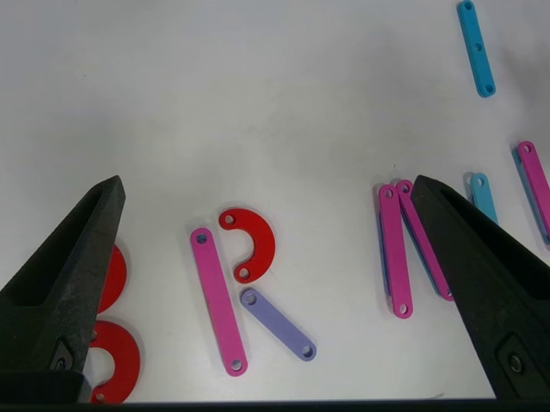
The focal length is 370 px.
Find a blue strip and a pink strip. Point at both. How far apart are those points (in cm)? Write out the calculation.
Blue strip: pixel (473, 44), depth ≈ 41.8 cm
Pink strip: pixel (201, 238), depth ≈ 33.1 cm
Difference in the image plane ≈ 36.8 cm
Depth difference = 41.8 − 33.1 = 8.7 cm
Straight-line distance = √(difference in the image plane² + depth difference²) = √(36.8² + 8.7²) = 37.8 cm
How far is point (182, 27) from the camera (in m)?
0.361
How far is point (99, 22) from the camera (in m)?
0.347
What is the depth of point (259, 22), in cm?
37.8
